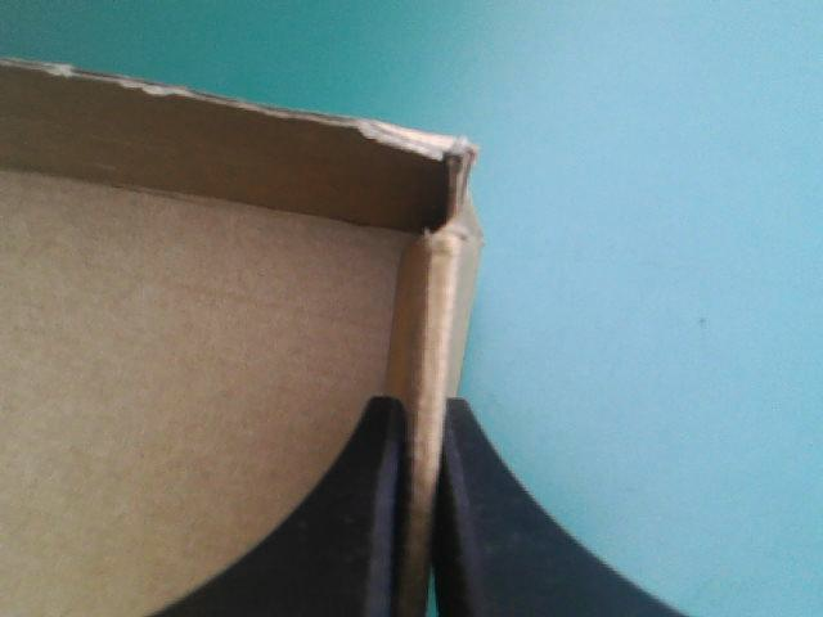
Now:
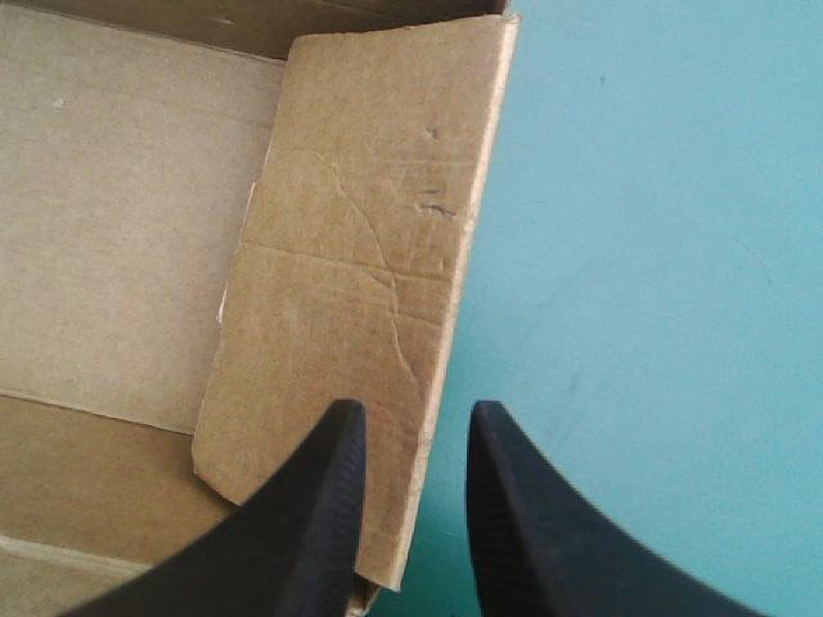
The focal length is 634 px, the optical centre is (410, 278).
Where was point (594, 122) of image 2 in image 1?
[705, 341]
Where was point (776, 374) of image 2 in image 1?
out of view
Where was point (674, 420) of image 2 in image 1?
out of view
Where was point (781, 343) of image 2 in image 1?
out of view
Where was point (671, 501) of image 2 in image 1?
out of view
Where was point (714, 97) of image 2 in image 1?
out of view
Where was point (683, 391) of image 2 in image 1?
out of view
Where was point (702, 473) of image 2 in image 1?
out of view
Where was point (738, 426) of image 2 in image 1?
out of view
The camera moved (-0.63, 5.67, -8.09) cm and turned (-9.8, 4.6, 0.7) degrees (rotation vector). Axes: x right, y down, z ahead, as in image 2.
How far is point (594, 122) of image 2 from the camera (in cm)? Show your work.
Same point in image 1: (705, 341)
Lens distortion: small
Without the rotation = (705, 341) rotated by (9.8, -4.6, -0.7) degrees = (645, 229)
Disparity in y = 229 - 122 = 107 px
Pixels from centre = 229 - 278 = -49 px
Depth = (focal length × move down - pixels from centre × move ahead) / disparity = (634 × 5.67 - (-49) × (-8.09)) / 107 = (3594.78 - 396.41) / 107 = 3198.37 / 107 = 29.9 cm
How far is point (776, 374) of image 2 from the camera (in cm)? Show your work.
Same point in image 1: out of view, so can't triangulate
Depth by eye ≈ 30.2 cm
